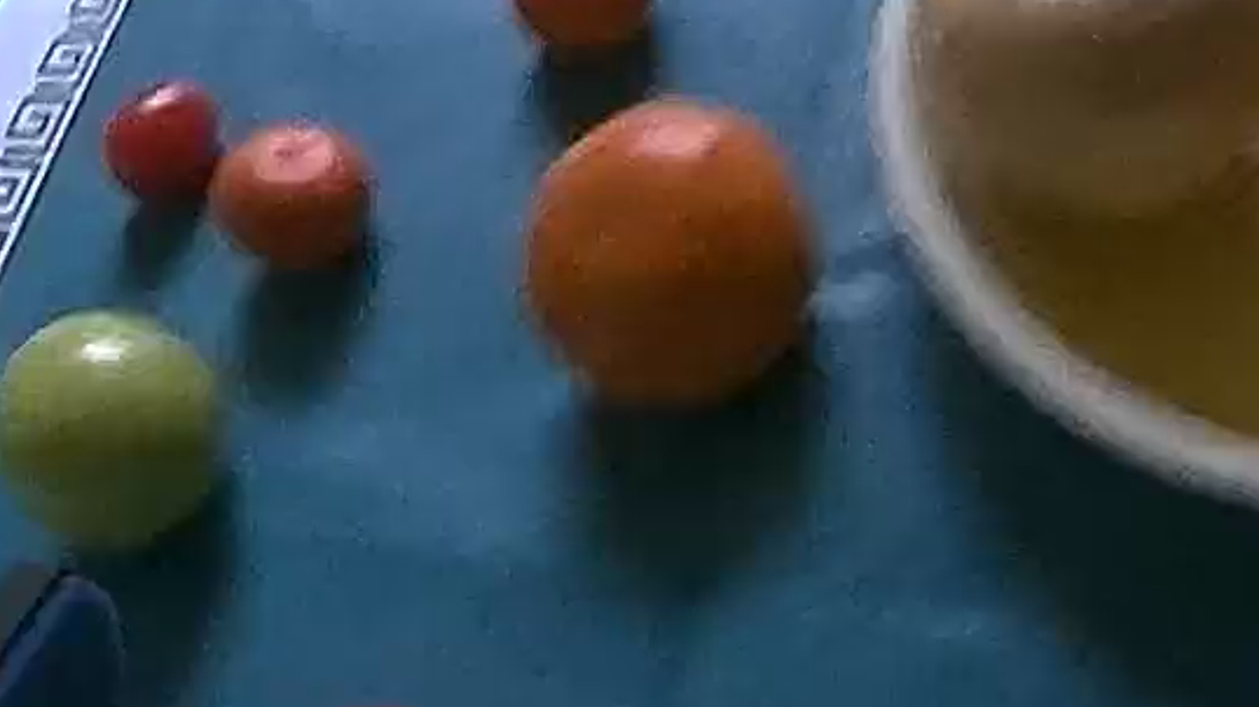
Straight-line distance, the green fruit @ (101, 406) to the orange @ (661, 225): thirteen centimetres.
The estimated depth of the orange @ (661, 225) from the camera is twenty-seven centimetres.
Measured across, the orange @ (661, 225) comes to six centimetres.
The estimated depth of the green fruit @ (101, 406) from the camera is twenty-nine centimetres.
